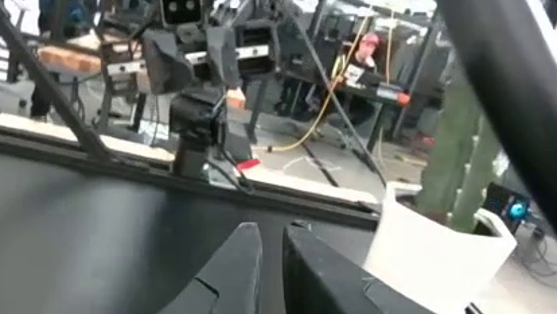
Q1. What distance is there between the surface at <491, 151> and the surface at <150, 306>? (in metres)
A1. About 0.371 metres.

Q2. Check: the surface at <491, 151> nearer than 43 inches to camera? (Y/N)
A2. Y.

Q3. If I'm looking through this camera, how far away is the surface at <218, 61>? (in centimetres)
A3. About 42.1 centimetres.

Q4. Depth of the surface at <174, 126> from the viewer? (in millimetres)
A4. About 674 millimetres.

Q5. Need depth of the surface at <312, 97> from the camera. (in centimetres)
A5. About 507.8 centimetres.

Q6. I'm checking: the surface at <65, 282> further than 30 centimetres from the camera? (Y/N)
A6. Y.

